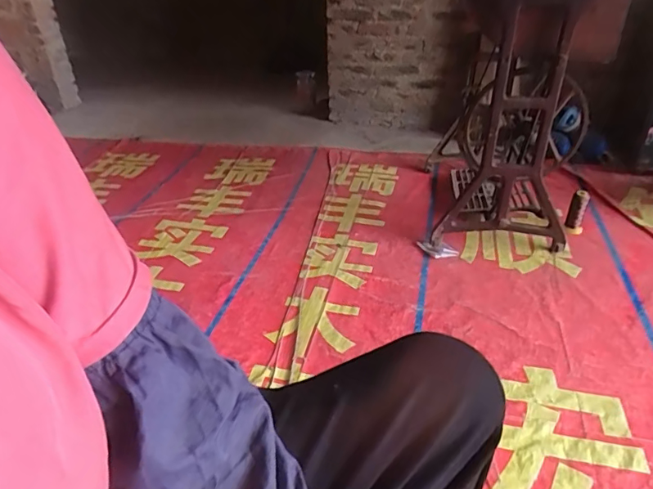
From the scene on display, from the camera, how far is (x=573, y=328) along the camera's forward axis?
1.211m

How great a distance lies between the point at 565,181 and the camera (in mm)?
1962

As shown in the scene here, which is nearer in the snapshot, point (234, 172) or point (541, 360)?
point (541, 360)

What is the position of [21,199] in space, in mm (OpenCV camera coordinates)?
(-128, -19, 205)

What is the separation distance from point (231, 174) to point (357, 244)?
0.801 meters

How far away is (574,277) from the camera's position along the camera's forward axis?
141.2 cm

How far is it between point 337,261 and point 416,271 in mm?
233

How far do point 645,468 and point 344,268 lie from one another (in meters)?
0.811

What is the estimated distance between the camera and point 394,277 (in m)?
1.367

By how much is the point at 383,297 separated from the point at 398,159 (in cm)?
97.2

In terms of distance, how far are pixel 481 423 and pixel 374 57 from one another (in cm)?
253.7

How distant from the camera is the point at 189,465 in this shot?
25.9cm

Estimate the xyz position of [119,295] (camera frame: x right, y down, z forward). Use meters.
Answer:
(-0.107, 0.026, 0.252)

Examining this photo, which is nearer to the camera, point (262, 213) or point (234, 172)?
point (262, 213)

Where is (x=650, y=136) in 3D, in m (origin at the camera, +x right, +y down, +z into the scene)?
(1.520, -0.506, 2.309)

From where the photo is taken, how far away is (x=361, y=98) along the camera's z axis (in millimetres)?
2677

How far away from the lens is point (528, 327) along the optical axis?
1174 mm

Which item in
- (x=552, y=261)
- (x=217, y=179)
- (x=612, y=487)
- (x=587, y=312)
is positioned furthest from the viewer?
(x=217, y=179)

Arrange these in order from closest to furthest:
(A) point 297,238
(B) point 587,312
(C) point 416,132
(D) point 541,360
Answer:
(D) point 541,360
(B) point 587,312
(A) point 297,238
(C) point 416,132

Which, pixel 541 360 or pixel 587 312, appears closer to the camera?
pixel 541 360

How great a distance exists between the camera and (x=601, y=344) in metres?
1.157

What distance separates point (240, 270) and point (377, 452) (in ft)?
3.609

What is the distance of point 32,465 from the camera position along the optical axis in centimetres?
18.5
